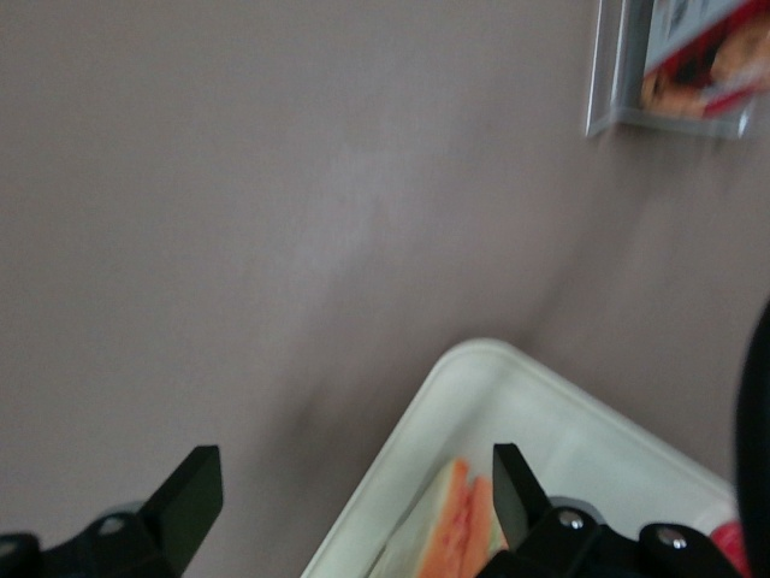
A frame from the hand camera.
How far must I push the gripper forward so the fingertips line up with the sandwich near [463, 530]?
Roughly 96 mm
Relative to the gripper's current aim, how far over and up or down is the sandwich near [463, 530]?
51 mm to the right / 96 mm down
